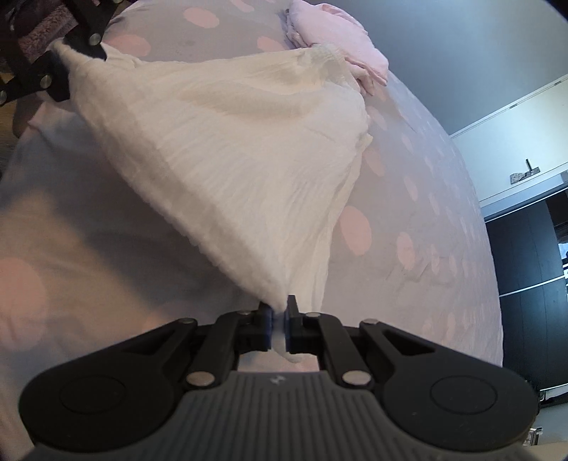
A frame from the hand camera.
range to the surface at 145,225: 19.8 centimetres
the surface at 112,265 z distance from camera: 17.5 centimetres
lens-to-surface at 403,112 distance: 68.0 centimetres
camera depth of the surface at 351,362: 6.3 centimetres
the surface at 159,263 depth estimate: 19.8 centimetres
